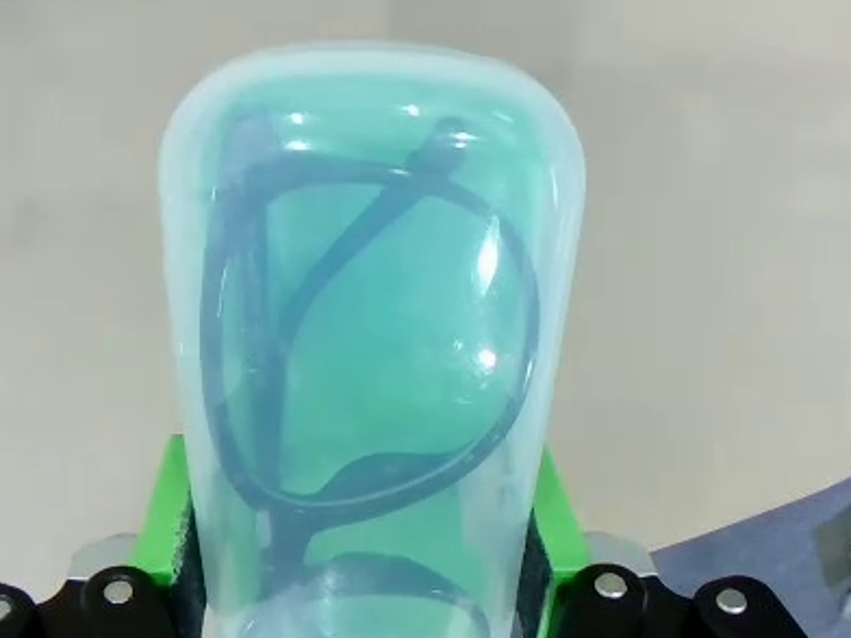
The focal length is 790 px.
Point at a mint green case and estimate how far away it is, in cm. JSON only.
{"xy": [374, 244], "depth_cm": 10.3}
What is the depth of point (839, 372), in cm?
34.7
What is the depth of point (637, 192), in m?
0.292
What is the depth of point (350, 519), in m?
0.114
